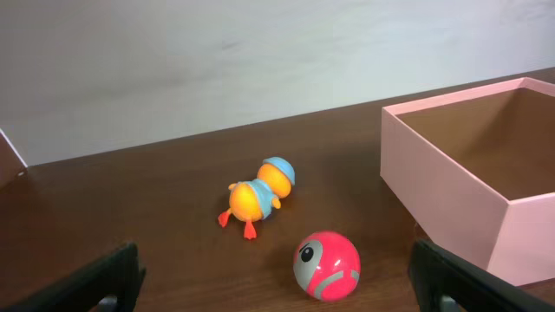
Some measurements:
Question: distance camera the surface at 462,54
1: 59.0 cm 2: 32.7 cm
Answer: 1

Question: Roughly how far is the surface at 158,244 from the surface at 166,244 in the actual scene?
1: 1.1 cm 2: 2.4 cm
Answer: 1

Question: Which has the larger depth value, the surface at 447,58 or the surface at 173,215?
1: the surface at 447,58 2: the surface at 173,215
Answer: 1

